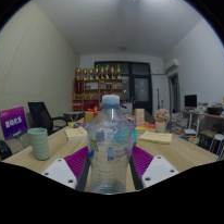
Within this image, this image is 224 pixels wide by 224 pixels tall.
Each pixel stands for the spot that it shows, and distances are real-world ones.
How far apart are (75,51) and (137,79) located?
2.725m

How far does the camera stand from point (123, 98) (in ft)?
11.596

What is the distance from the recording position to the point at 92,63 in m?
3.412

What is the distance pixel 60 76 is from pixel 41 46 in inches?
46.50

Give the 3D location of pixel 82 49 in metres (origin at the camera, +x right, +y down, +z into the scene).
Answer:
(-1.115, -2.345, 2.877)

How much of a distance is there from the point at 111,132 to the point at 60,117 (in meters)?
1.877

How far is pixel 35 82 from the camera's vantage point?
1345mm

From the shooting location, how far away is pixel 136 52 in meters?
3.248

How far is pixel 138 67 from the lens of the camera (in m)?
3.494

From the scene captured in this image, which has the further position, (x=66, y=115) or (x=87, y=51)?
(x=87, y=51)

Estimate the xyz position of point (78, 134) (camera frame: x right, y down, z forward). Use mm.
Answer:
(-208, 142, 563)

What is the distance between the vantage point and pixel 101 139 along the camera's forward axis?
0.098m

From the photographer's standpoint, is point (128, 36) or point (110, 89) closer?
point (128, 36)

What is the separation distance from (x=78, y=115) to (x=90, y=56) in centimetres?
253.6

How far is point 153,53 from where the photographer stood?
124.16 inches

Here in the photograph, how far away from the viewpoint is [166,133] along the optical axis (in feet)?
1.909

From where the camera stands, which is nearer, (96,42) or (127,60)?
(96,42)
